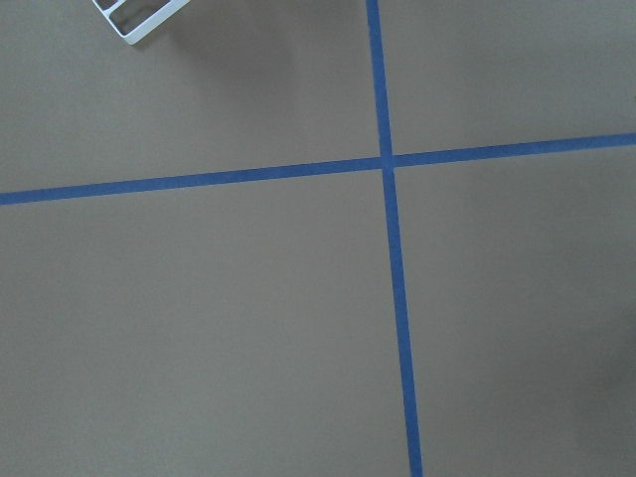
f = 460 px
Tell me the distance between the spot at pixel [243, 254] and the spot at pixel [474, 97]. Give it in centimetres. Leave out the unit.
Answer: 23
How far does the spot at pixel [474, 97] lie from the point of view of this shot, in centimetres? Leave out the unit.
Answer: 37
If I'm looking through this camera, how far away is the spot at pixel [243, 254], in centimetres? Leave out the unit.
Answer: 38
depth from camera for the spot at pixel [564, 415]
Give it in centimetres. Leave out the unit.
Answer: 37
What's the depth of the spot at pixel [609, 282] in this frame, in centimetres? Leave out the unit.
Answer: 37
What's the camera depth reading for the spot at pixel [587, 405], in centimetres? Leave out the unit.
Answer: 37
If you stretched a string from the spot at pixel [137, 338] straight to the spot at pixel [564, 415], how long would it be, in centimetres? Leave out the unit.
Answer: 35
